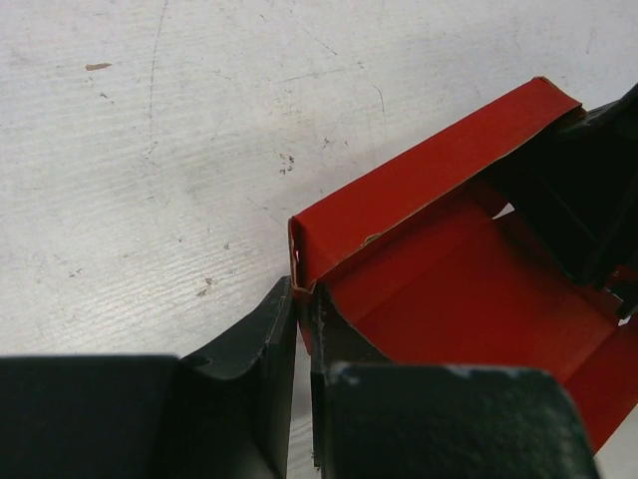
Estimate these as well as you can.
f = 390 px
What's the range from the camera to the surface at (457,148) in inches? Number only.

5.7

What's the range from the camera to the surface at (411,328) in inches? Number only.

7.2

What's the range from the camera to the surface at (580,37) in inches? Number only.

10.9

